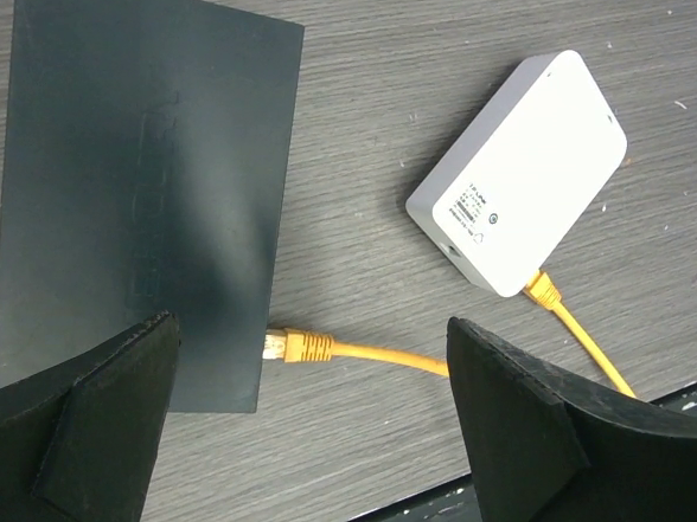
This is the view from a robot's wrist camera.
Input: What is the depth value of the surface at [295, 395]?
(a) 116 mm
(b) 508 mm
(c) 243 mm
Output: c
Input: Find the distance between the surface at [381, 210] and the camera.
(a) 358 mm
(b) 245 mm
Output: b
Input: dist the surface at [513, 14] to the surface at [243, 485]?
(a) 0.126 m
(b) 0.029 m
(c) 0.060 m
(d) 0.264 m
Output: d
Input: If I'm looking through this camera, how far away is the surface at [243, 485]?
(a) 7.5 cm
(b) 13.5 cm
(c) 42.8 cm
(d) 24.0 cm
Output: d
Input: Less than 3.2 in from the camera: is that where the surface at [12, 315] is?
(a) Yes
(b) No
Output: b
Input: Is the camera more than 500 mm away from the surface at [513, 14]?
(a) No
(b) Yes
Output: a
